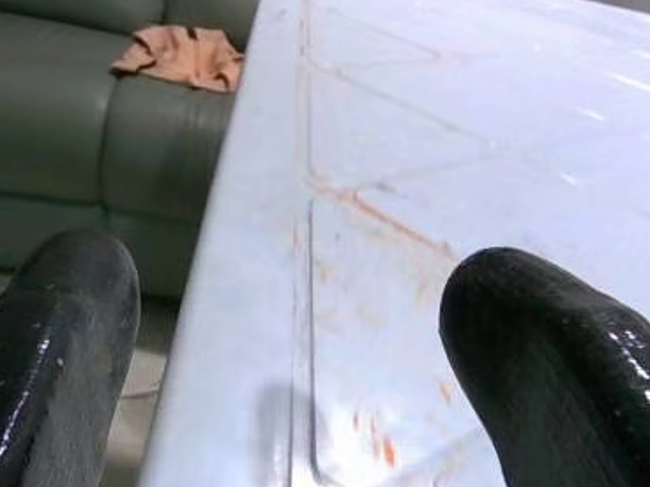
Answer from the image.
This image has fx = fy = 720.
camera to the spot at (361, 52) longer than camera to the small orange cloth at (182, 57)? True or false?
False.

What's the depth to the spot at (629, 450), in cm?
6.7

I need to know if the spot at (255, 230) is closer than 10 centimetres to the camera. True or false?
False.

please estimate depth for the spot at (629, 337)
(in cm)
7.7

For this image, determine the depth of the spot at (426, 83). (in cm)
43.3

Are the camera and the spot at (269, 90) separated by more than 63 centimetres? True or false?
False.

